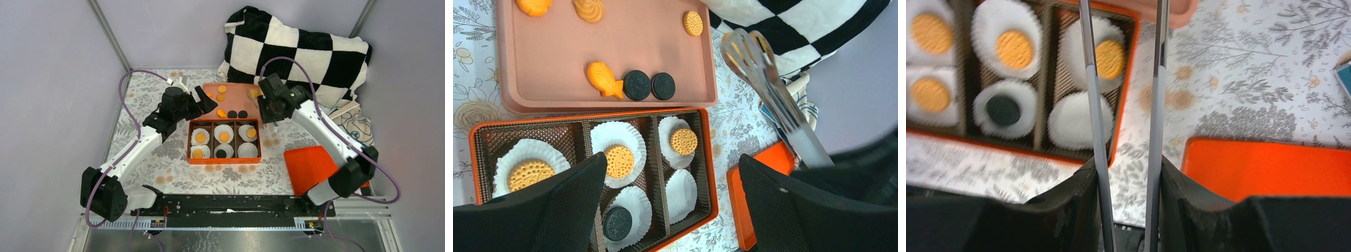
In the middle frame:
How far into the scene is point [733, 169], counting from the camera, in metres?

0.530

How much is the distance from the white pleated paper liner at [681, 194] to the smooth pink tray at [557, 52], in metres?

0.302

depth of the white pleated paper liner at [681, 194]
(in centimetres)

41.7

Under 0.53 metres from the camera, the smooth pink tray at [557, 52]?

Yes

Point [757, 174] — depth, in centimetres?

11.5

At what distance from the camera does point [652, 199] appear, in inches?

14.2

